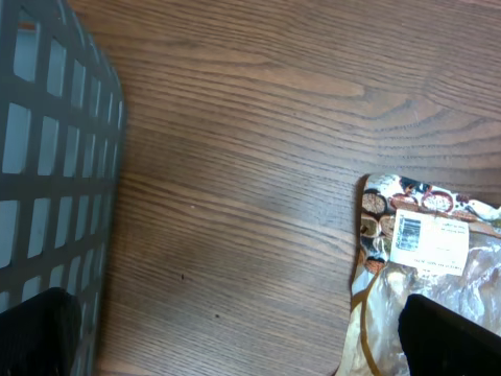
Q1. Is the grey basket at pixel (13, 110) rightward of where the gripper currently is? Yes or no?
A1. No

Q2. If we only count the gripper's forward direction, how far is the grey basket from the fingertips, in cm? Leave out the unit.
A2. 5.5

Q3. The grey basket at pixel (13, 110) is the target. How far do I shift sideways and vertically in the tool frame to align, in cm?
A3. left: 8.3, up: 4.3

